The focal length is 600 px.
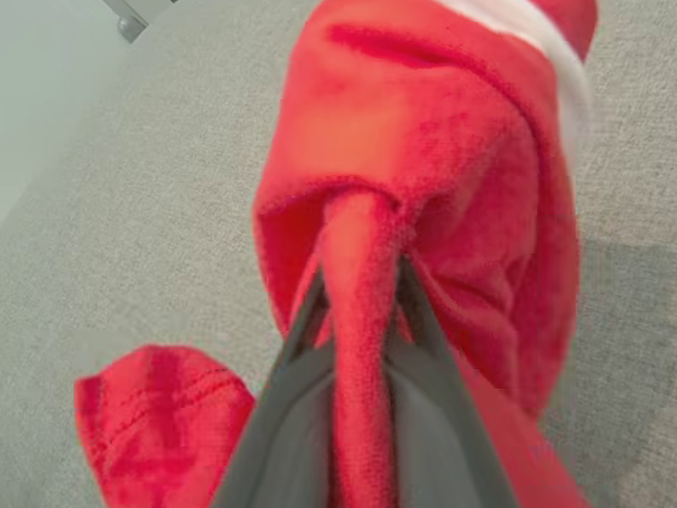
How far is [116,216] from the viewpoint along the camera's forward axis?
0.402 metres

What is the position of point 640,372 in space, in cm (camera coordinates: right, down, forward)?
(9.0, 3.5, 17.8)

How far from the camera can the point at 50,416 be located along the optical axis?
34.0 centimetres

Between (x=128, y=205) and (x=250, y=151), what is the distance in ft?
0.358

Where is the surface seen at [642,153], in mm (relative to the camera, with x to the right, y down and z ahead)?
(109, -36, 209)

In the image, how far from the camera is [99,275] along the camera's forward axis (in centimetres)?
37.9

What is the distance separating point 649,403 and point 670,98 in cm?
11.3

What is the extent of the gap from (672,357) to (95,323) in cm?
30.1

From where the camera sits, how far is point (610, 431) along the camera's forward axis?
0.577ft

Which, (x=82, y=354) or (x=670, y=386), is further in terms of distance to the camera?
(x=82, y=354)

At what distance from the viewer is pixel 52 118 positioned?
819 millimetres

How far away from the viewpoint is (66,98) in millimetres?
831

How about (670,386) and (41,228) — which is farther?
(41,228)

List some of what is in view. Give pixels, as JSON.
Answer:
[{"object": "garment", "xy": [442, 140]}]

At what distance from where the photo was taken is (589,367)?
0.187m

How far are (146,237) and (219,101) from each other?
0.104 metres

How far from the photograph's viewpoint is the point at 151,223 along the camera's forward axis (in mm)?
370
